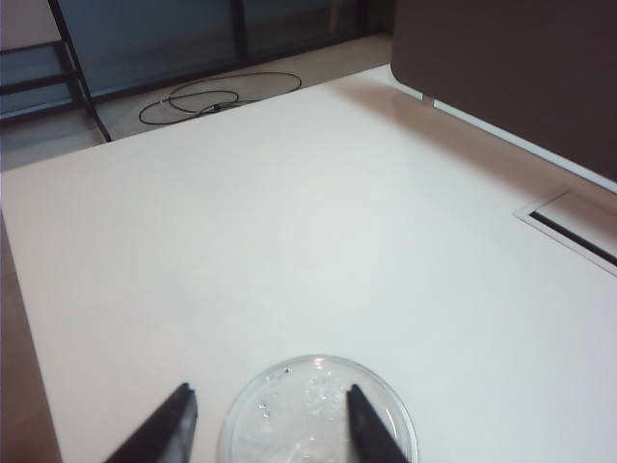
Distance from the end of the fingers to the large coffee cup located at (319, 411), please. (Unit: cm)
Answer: Roughly 13.5 cm
